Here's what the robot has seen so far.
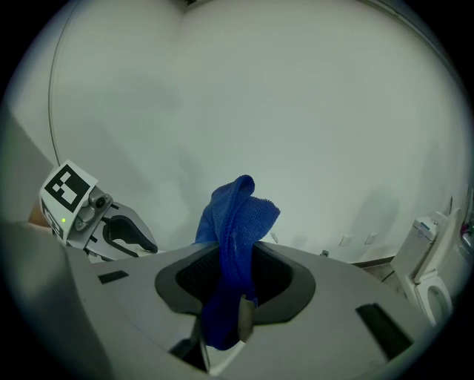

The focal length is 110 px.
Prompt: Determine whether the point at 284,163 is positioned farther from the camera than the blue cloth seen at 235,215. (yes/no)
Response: Yes

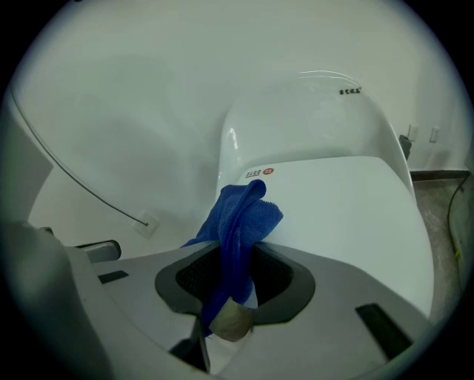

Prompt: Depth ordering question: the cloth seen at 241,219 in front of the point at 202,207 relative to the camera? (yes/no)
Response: Yes

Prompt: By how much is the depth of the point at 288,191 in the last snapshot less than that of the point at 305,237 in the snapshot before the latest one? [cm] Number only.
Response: 48.5

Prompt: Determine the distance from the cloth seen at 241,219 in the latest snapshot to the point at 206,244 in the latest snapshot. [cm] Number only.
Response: 4.0

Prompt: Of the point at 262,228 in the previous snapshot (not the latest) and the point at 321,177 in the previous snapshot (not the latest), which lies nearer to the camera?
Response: point at 262,228 in the previous snapshot (not the latest)

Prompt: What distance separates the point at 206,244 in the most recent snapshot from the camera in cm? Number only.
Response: 9.0

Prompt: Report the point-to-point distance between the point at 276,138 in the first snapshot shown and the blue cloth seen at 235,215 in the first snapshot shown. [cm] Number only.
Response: 54.7

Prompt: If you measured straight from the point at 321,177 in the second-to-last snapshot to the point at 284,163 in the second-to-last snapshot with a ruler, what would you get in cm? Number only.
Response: 22.1

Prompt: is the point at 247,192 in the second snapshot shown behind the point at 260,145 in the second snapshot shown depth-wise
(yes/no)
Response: No

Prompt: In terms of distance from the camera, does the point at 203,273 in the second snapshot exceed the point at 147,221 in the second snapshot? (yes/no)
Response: No

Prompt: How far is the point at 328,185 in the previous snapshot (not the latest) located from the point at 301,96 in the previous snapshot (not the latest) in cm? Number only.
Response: 49.5

